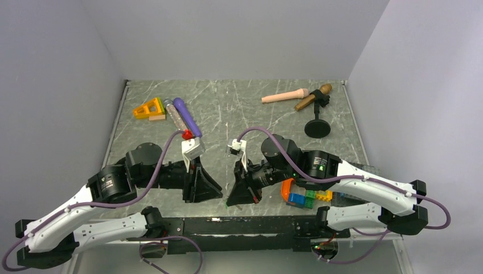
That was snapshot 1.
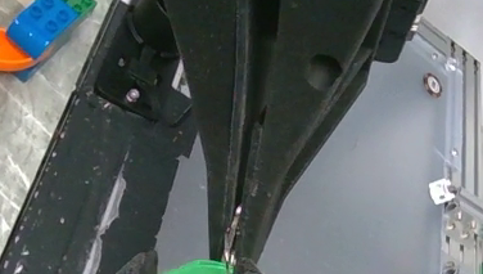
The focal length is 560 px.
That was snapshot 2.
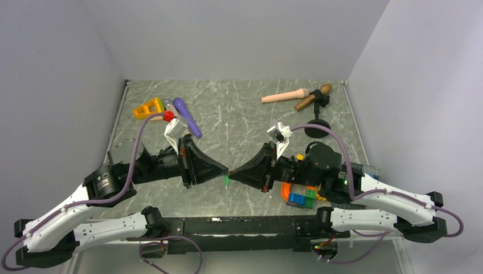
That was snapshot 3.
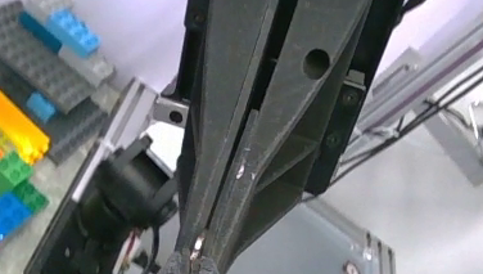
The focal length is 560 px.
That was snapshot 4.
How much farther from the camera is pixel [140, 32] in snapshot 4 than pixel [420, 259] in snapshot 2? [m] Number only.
0.109
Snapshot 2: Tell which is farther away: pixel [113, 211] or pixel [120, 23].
pixel [120, 23]
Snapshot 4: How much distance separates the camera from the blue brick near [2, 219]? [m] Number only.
0.509
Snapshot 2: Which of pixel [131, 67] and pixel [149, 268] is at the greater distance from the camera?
pixel [131, 67]
